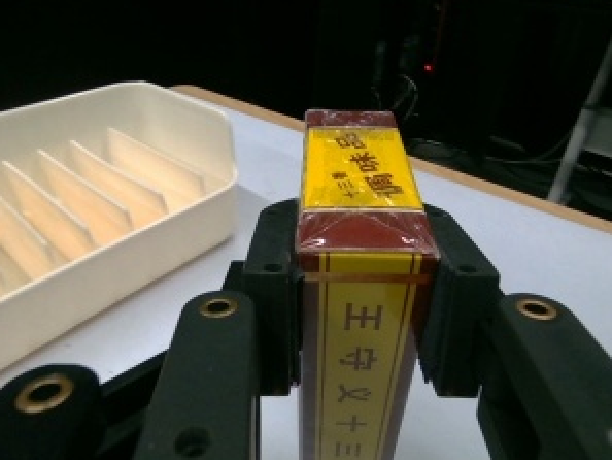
<question>Guess how far the box @ 361,285 is from the lens. Report lengths in millimeters. Number only.</question>
<answer>82</answer>
<question>Guess how far the spot at pixel 454,324 is from the lens. Report lengths in millimeters. Number only.</question>
<answer>78</answer>
<question>Guess how far the spot at pixel 553,170 is from the lens. Report lengths in millimeters. Number only.</question>
<answer>1822</answer>
<question>Guess how far the spot at pixel 505,265 is from the lens. Report lengths in millimeters. Number only.</question>
<answer>323</answer>
<question>Guess how far the spot at pixel 586,178 is from the lens. Report lengths in millimeters. Number only.</question>
<answer>1808</answer>
